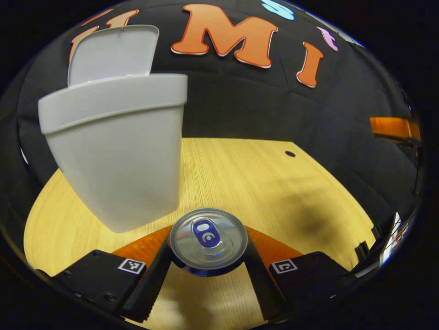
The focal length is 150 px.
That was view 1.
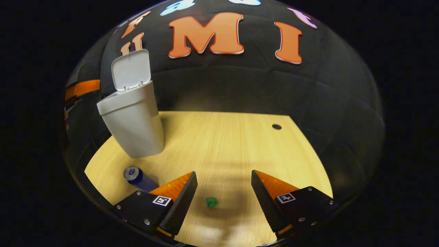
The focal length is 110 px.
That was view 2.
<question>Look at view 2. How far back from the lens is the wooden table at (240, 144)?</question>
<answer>36.3 cm</answer>
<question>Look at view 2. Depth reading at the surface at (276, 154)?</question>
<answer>32.0 cm</answer>
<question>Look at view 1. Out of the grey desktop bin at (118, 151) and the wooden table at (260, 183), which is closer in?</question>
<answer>the grey desktop bin</answer>
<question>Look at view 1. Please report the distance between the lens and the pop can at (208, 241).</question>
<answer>10.4 cm</answer>
